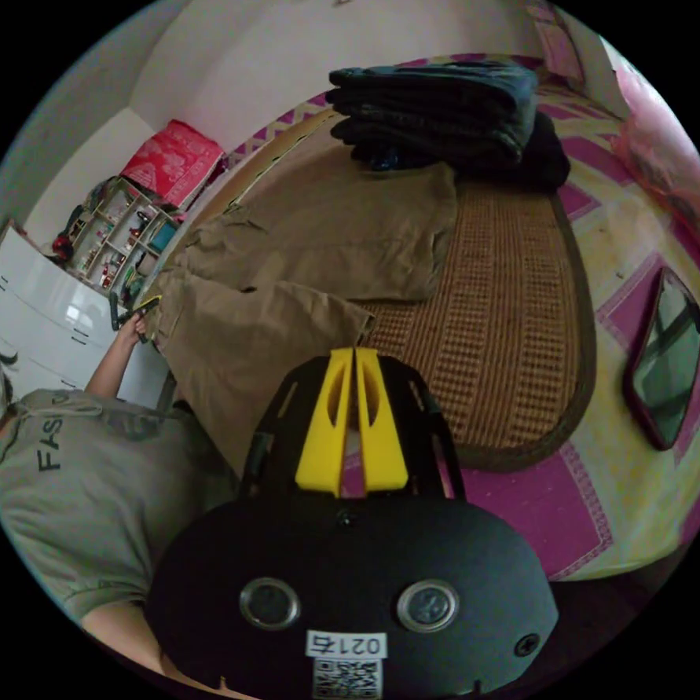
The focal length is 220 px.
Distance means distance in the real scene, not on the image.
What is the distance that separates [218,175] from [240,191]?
2108mm

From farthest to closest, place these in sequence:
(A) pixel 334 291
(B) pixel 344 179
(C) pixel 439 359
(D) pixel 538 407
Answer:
(B) pixel 344 179 → (A) pixel 334 291 → (C) pixel 439 359 → (D) pixel 538 407

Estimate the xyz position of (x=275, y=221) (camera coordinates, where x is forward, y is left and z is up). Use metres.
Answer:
(0.447, 0.172, 0.292)

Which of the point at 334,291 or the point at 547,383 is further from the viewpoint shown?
the point at 334,291

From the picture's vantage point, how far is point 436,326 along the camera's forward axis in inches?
7.81

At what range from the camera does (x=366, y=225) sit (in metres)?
0.293

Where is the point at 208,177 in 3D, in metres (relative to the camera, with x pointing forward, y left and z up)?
(1.889, 1.725, 2.064)

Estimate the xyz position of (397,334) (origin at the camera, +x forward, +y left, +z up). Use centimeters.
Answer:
(21.5, -4.6, 1.6)

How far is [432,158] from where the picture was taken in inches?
10.11

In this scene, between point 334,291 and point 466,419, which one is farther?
point 334,291

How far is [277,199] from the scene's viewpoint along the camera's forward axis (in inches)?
20.35

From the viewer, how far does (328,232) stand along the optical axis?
327 mm

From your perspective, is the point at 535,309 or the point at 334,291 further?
the point at 334,291

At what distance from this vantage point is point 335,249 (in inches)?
11.97

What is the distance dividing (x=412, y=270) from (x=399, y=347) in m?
0.092

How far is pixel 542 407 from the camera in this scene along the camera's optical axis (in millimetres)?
129

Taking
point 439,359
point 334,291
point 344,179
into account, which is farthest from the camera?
point 344,179

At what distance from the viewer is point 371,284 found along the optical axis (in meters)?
0.251

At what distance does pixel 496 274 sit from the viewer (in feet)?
0.605

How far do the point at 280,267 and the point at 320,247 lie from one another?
0.078 metres

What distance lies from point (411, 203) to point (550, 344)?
0.254 m

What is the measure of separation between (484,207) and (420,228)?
92 mm

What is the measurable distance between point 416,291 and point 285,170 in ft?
2.584
